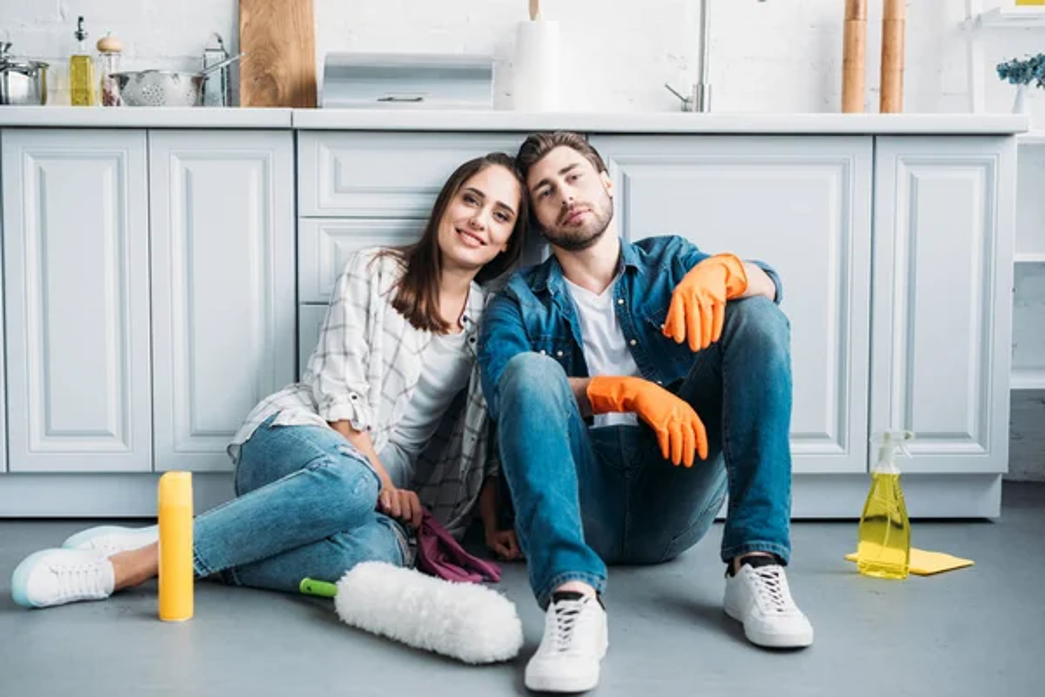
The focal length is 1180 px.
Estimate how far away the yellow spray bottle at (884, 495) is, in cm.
221.9
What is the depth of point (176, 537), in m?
1.858
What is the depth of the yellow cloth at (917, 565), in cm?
232.6
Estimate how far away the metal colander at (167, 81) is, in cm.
277.5
